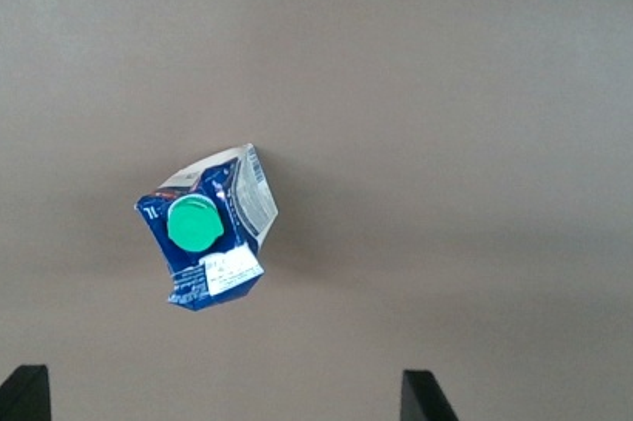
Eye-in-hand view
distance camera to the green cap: 360 millimeters
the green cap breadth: 34 millimeters
